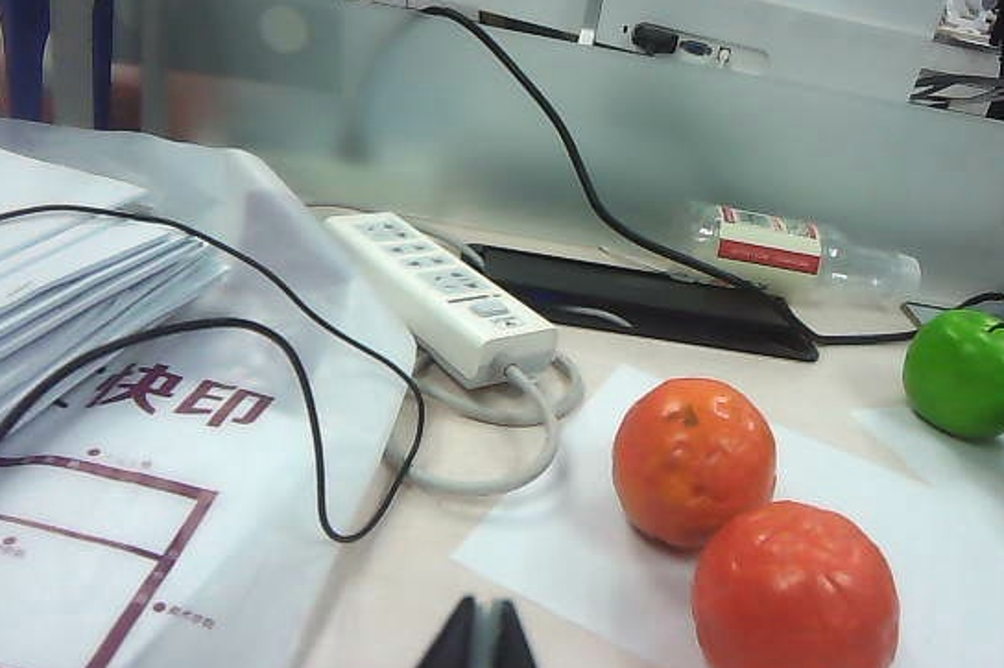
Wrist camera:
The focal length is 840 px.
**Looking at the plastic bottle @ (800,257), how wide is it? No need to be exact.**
0.06 meters.

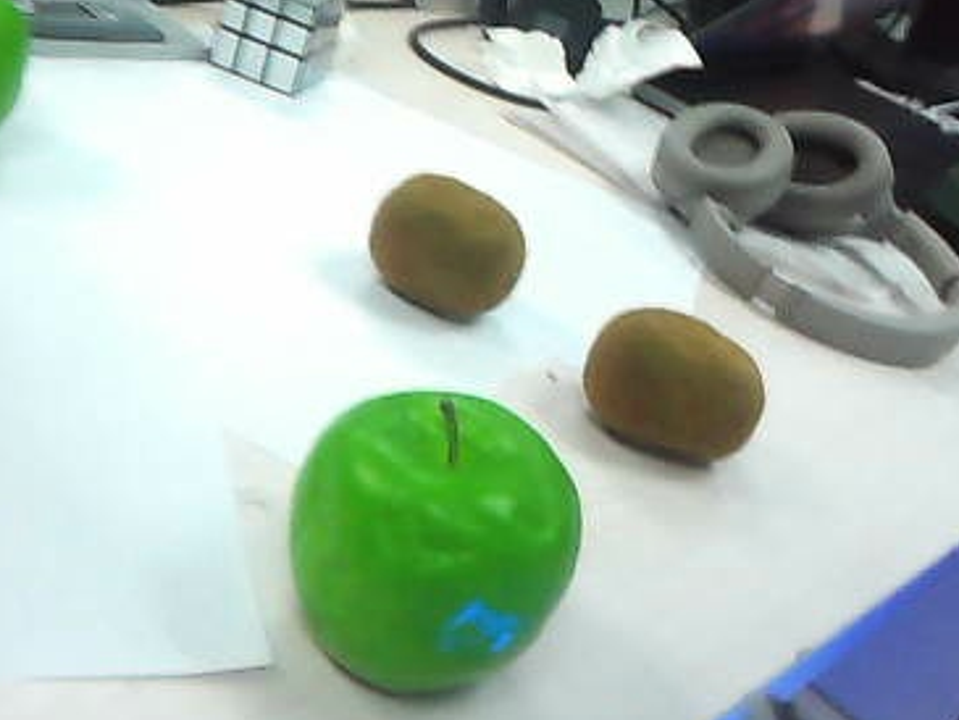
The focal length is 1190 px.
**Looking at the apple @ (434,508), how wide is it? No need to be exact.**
0.08 meters.

